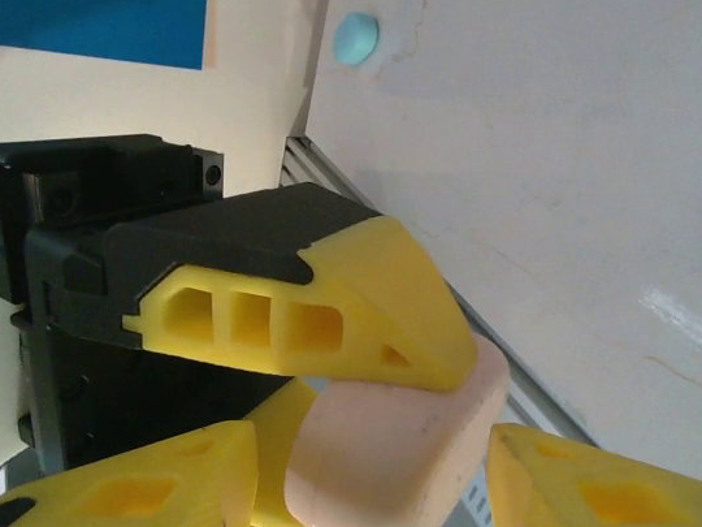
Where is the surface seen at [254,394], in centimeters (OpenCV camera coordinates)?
(-2.8, 3.8, 14.8)

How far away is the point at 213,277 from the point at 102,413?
5.8 cm

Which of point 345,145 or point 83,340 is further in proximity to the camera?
point 345,145

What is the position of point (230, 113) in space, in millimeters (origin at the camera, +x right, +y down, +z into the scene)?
(-158, -197, 673)

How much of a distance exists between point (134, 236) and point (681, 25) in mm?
282

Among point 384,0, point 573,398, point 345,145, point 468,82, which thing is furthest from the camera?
point 345,145

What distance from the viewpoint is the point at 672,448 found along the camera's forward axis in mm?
264

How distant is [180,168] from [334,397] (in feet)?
0.243

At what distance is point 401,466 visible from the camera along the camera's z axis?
82 millimetres

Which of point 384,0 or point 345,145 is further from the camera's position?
point 345,145

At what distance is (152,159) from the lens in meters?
0.123

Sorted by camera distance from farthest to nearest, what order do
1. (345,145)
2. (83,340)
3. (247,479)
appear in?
(345,145)
(83,340)
(247,479)

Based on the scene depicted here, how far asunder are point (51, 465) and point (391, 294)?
9.3 centimetres

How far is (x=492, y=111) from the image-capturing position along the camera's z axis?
14.54 inches

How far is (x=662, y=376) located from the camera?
268mm

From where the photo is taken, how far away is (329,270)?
88mm

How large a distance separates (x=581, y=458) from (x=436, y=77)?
39.9cm

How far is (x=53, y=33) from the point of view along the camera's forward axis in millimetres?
548

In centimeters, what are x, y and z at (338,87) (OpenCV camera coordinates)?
(-1.4, -20.1, 58.2)

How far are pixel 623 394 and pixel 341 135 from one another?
40.4 cm

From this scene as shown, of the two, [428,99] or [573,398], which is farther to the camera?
[428,99]

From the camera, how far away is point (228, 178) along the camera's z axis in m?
0.723

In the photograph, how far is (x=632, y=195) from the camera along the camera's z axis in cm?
27.7
